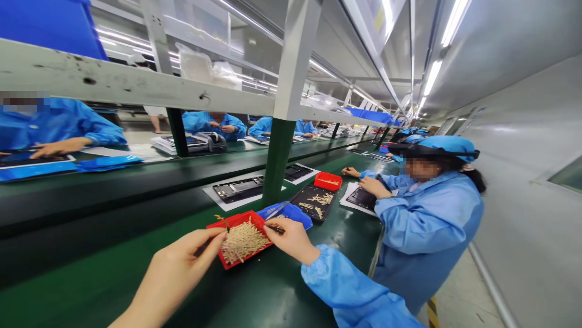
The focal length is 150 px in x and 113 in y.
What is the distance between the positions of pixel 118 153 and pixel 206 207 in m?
0.764

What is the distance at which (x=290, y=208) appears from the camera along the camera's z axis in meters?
0.500

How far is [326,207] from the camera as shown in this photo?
1.846ft

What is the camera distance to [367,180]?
1.925 feet

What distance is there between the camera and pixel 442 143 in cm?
47.6

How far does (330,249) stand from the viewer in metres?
0.303

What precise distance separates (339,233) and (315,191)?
255 mm

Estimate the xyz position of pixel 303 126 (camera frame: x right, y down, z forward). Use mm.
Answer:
(204, -753, 2306)

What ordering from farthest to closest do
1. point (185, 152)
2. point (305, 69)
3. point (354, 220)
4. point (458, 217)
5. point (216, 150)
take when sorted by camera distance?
1. point (216, 150)
2. point (185, 152)
3. point (354, 220)
4. point (458, 217)
5. point (305, 69)

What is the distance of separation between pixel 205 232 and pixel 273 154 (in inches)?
9.97

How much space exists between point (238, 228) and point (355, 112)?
194.1 cm

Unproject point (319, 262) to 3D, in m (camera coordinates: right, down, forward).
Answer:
(0.056, 0.250, 0.276)

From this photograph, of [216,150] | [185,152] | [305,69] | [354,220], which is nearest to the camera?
[305,69]

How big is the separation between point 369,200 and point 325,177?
0.250 metres

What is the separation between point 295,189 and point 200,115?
1.072m

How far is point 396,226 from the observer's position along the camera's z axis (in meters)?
0.399

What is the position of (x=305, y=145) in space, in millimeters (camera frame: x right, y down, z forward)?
(176, -284, 1764)

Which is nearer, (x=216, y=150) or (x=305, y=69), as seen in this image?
(x=305, y=69)

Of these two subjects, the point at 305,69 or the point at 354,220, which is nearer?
the point at 305,69

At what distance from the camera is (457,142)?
46.4 centimetres

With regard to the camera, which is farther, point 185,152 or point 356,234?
point 185,152

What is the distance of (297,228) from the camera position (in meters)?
0.321

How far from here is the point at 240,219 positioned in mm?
440
